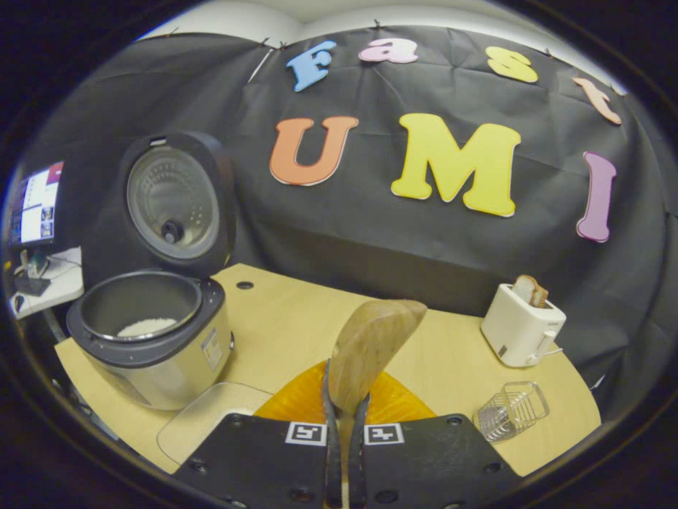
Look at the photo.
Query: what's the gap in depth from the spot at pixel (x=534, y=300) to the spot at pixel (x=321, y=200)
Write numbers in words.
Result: Thirty-four centimetres
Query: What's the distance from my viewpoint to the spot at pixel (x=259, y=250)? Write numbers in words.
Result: Ninety centimetres
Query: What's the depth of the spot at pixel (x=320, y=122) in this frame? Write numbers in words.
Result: Seventy-one centimetres
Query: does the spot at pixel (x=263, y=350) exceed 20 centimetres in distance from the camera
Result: Yes
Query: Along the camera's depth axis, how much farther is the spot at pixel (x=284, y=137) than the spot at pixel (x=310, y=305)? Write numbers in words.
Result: Thirteen centimetres
